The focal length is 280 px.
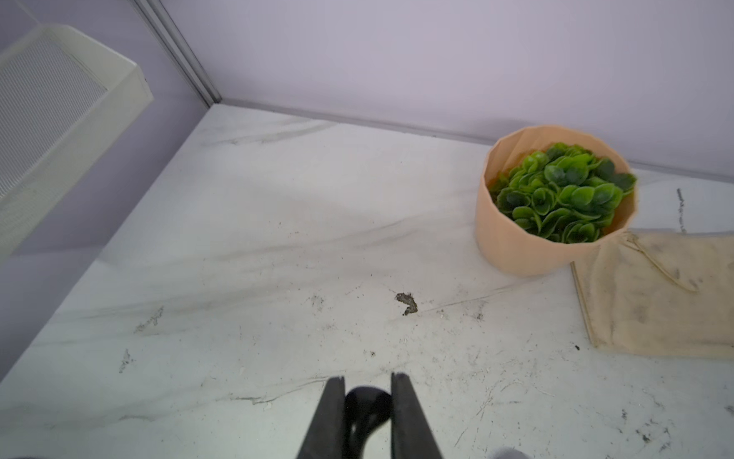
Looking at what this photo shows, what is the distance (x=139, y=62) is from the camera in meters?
0.517

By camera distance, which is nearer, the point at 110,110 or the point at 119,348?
the point at 110,110

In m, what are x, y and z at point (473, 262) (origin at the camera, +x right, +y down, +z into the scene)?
(0.142, 0.041, 0.377)

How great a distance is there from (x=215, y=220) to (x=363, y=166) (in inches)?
10.48

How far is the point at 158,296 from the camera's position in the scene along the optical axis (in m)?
0.426

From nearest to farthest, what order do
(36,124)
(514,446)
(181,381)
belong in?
(514,446) < (181,381) < (36,124)

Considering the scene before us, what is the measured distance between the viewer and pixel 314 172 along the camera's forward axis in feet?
1.612

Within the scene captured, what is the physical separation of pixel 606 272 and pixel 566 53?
25.4 centimetres

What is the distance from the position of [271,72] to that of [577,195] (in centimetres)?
53.9

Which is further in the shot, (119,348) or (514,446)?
(119,348)

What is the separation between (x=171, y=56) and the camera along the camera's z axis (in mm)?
564

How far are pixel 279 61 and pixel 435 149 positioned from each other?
32.4cm

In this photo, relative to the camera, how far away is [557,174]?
0.283 m

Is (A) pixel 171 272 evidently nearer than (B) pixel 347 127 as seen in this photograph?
Yes

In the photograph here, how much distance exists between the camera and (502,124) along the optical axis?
0.457 metres

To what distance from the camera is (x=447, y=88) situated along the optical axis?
1.442 feet

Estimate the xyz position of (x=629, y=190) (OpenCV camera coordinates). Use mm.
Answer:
(239, -33, 257)

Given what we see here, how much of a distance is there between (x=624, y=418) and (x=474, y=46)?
0.434m

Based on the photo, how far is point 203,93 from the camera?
0.631 metres

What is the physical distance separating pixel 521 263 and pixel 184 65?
707 millimetres

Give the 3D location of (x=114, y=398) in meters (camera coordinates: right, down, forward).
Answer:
(-0.332, 0.208, 0.367)

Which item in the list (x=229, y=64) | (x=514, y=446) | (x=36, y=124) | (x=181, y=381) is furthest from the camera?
(x=229, y=64)

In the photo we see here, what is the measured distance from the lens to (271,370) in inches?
13.89
